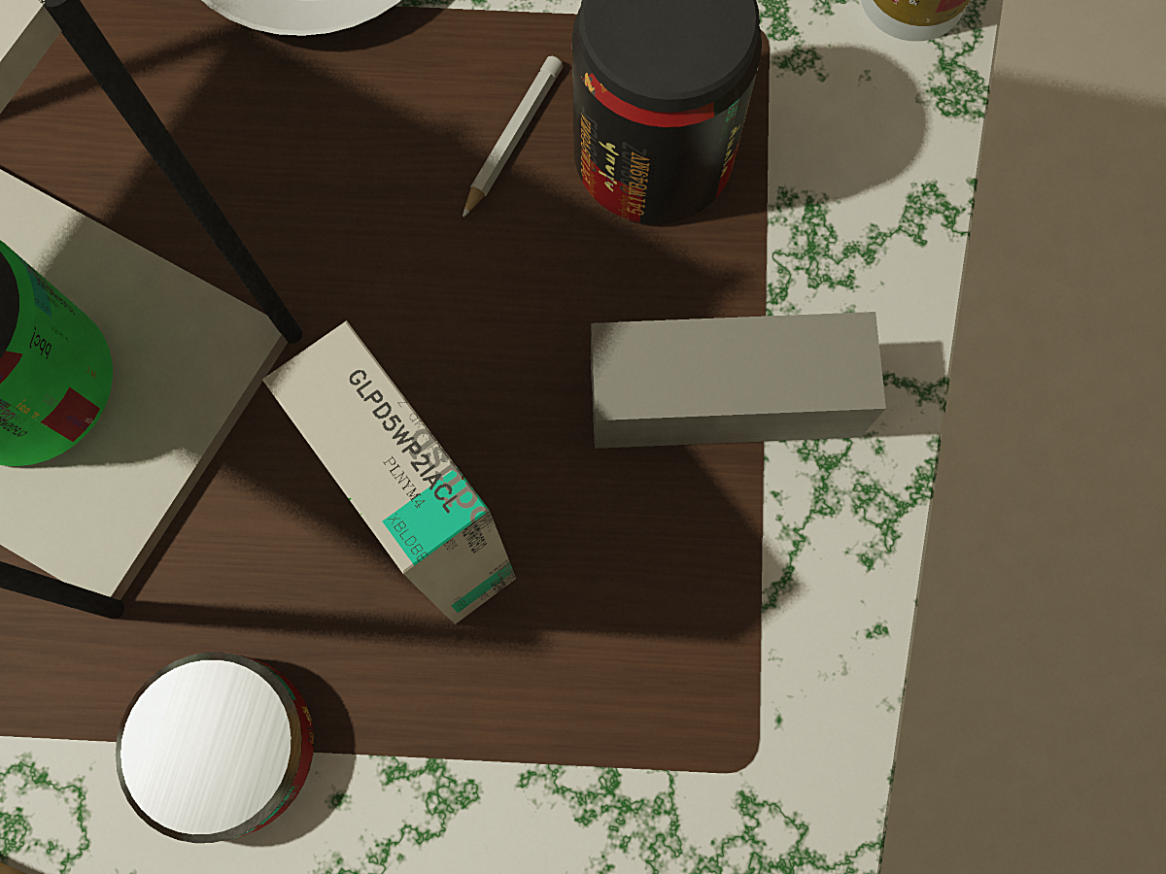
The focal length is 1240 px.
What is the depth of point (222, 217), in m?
0.505
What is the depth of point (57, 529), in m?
0.609
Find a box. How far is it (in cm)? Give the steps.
Position in the image: (394, 472)
Endpoints: (354, 505), (437, 442)
Apparent span = sqrt((437 - 354)^2 + (505 - 442)^2) = 104 px
True span ≈ 3.7 cm
Depth = focal length * true span / apparent span = 1240 * 3.7 / 104 = 44.1 cm
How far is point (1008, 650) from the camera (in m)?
1.382
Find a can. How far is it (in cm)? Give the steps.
Position in the image: (214, 747)
Endpoints: (116, 747), (313, 747)
Apparent span = 313 - 116 = 197 px
True span ≈ 8.8 cm
Depth = focal length * true span / apparent span = 1240 * 8.8 / 197 = 55.4 cm
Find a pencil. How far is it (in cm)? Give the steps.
Position in the image: (513, 132)
Endpoints: (463, 216), (557, 59)
Apparent span = sqrt((557 - 463)^2 + (216 - 59)^2) = 183 px
True span ≈ 10.3 cm
Depth = focal length * true span / apparent span = 1240 * 10.3 / 183 = 69.8 cm
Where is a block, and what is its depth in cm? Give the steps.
Position in the image: (736, 380)
Endpoints: (592, 385), (882, 373)
Apparent span = sqrt((882 - 592)^2 + (385 - 373)^2) = 290 px
True span ≈ 13.7 cm
Depth = focal length * true span / apparent span = 1240 * 13.7 / 290 = 58.6 cm
